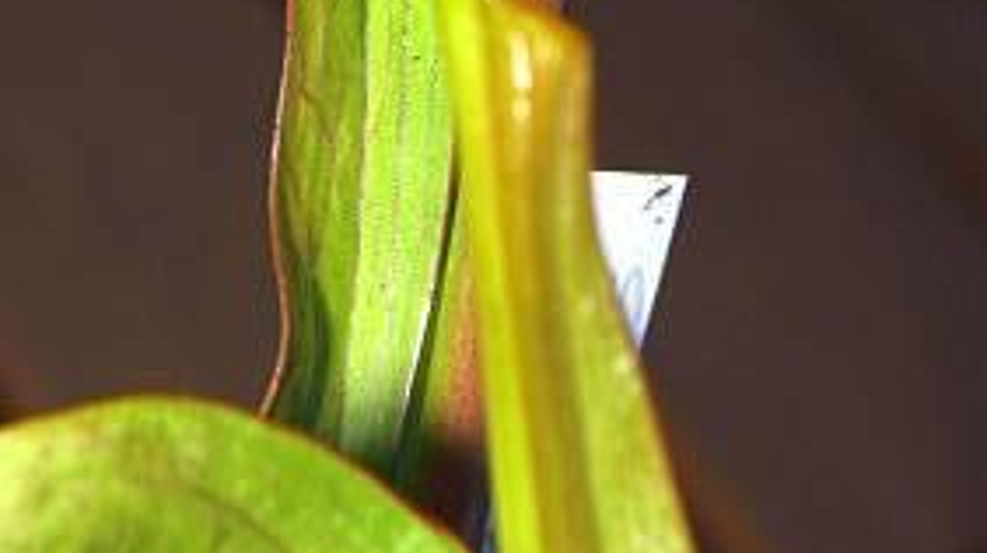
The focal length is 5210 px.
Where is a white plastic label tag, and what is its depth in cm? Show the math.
Pixel: (638, 236)
Edge pixels: (635, 341), (638, 173)
Size in the image = sqrt((638 - 635)^2 + (341 - 173)^2) = 168 px
Real size ≈ 1.5 cm
Distance = focal length * real size / size in the image = 5210 * 1.5 / 168 = 46.5 cm
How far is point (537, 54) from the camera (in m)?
0.357
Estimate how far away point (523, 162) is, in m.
0.362
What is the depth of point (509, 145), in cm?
36.2
